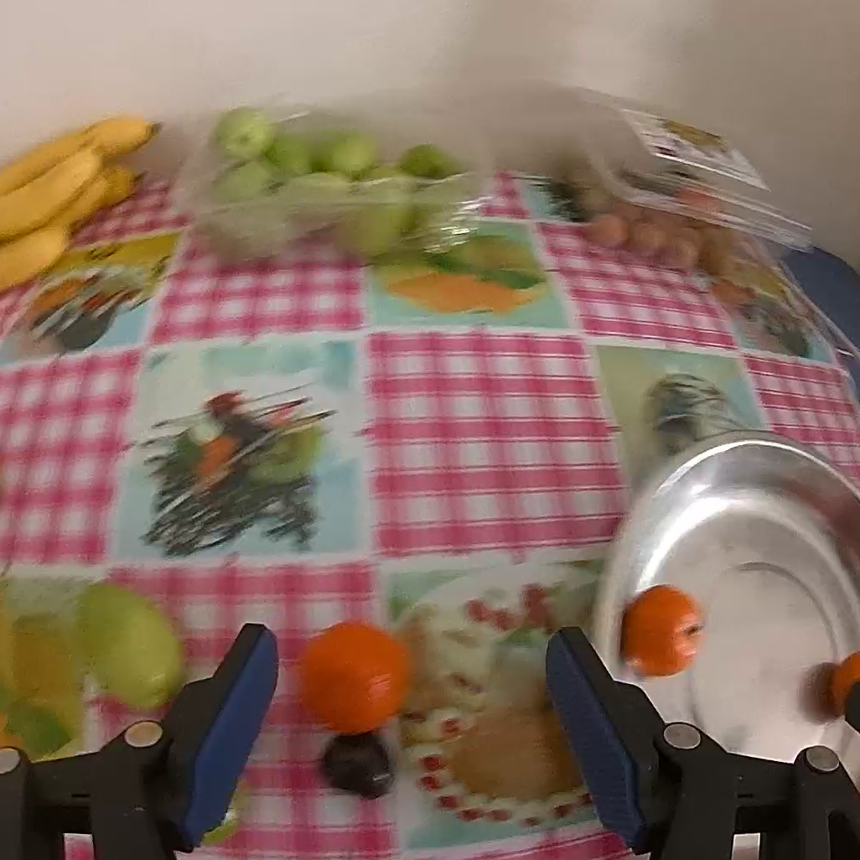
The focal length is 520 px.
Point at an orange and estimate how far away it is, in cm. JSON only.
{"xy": [354, 668], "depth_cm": 16.1}
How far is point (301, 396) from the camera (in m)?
0.247
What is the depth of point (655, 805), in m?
0.061
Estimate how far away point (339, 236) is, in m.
0.273
